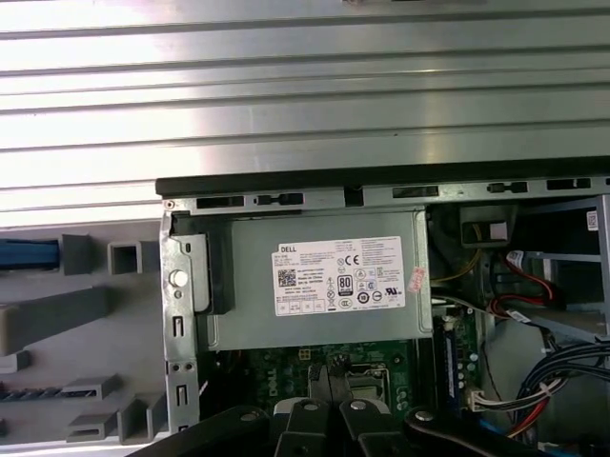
I'm trying to figure out if the point at (552, 274) or the power supply seen at (324, 281) is closer to the camera. Which?
Answer: The power supply seen at (324, 281)
Depth estimate for the point at (152, 307), please.
Answer: 37.1 centimetres
Can you estimate how far the point at (407, 137) is from the power supply seen at (324, 281)?
Answer: 22.8 centimetres
How far is the point at (407, 137) from where the picture was taken?
Answer: 38.8 centimetres
